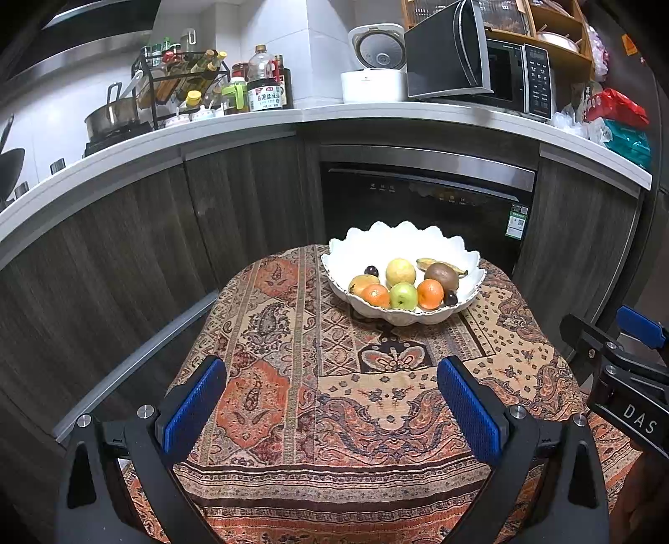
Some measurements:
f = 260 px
Input: distance from pixel (191,137) to pixel (323,354)?
[A] 83.4 centimeters [B] 46.6 centimeters
Output: [B]
Input: depth of pixel (471,297)
[A] 15.6 centimeters [B] 32.5 centimeters
Output: [B]
Input: Figure out whether pixel (323,354) or pixel (149,374) is nearer the camera.
[A] pixel (149,374) [B] pixel (323,354)
Output: [B]
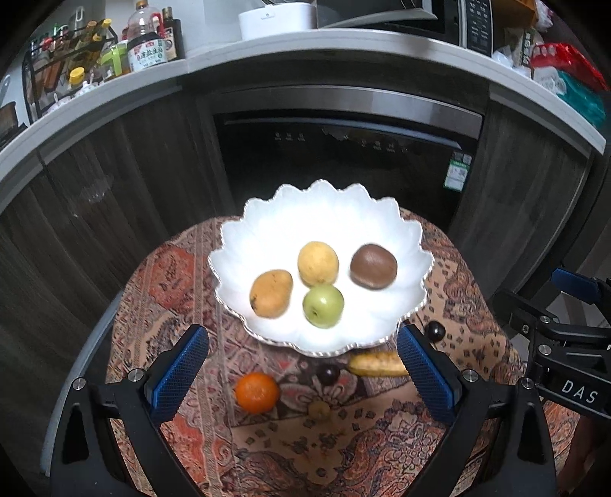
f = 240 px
Input: distance from pixel (162,177) to pixel (443,358)?
[A] 117.4 centimeters [B] 57.0 centimeters [C] 81.8 centimeters [D] 39.7 centimeters
Output: [B]
Input: depth of pixel (268,173)
[A] 55.4 centimeters [B] 33.6 centimeters [C] 20.4 centimeters
Output: [A]
Input: Figure out whether pixel (398,405) or pixel (443,358) is nearer the camera.
[A] pixel (443,358) [B] pixel (398,405)
Output: [A]
